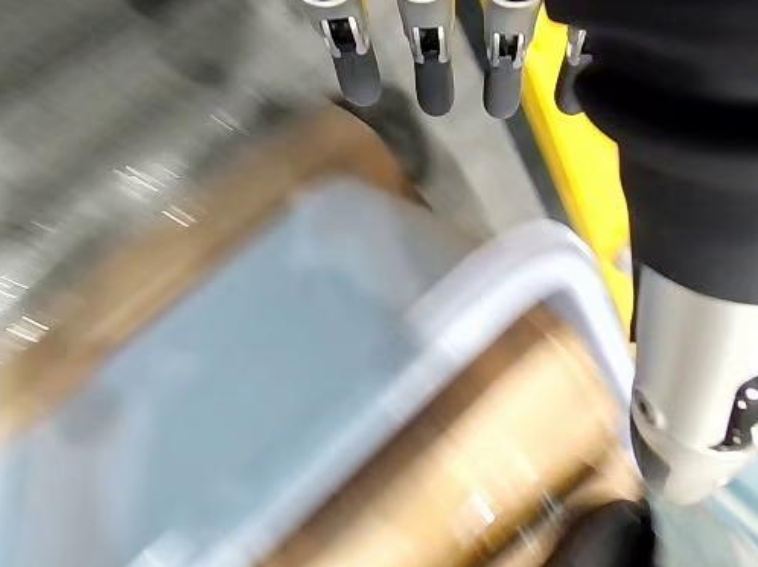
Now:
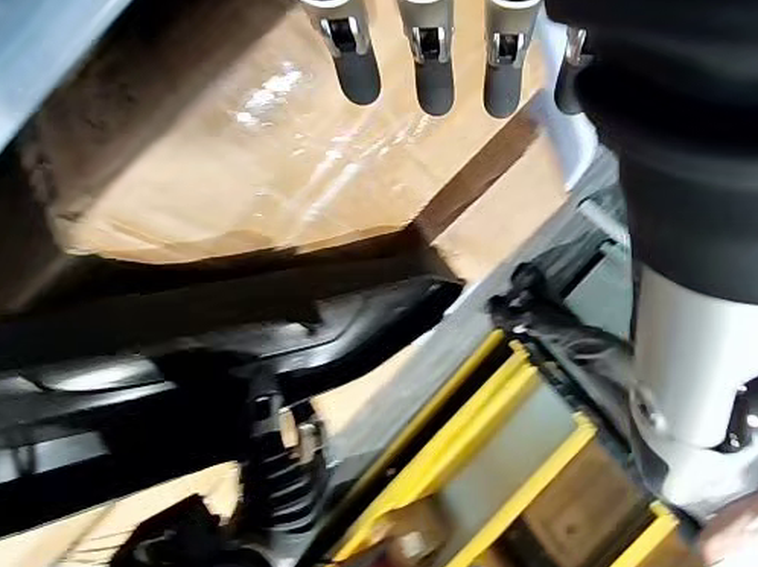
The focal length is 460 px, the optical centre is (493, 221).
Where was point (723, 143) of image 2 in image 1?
on the gripper
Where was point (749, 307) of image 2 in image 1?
on the gripper
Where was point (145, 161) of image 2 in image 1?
[347, 546]
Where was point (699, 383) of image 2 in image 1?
on the gripper
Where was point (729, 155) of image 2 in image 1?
on the gripper
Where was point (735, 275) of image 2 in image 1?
on the gripper
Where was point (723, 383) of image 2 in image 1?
on the gripper
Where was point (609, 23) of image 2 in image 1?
on the gripper
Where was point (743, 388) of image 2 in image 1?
on the gripper
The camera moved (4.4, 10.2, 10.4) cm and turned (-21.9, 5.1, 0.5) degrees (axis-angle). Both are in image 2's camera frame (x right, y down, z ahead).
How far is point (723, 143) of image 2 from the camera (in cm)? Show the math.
Same point in image 1: it moves with the camera, so can't triangulate
Estimated depth ≈ 5.7 cm
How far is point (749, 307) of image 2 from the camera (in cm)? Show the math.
Same point in image 1: it moves with the camera, so can't triangulate
Estimated depth ≈ 7.2 cm
